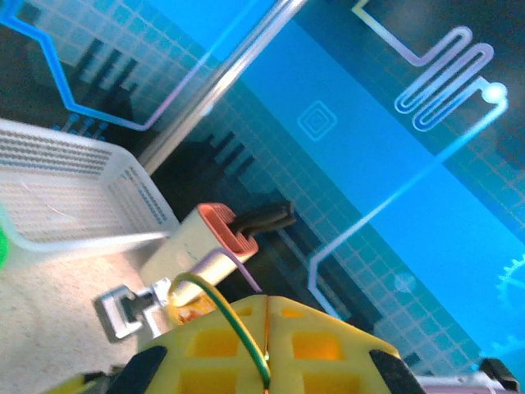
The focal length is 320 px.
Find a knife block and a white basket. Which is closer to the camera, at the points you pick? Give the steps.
Knife block: at (203, 233), depth ≈ 59.7 cm
White basket: at (79, 199), depth ≈ 67.2 cm
Compare the depths: 59.7 < 67.2
Closer to the camera: knife block
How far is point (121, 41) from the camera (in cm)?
59.2
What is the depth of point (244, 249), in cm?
63.1
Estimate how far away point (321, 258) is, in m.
0.740
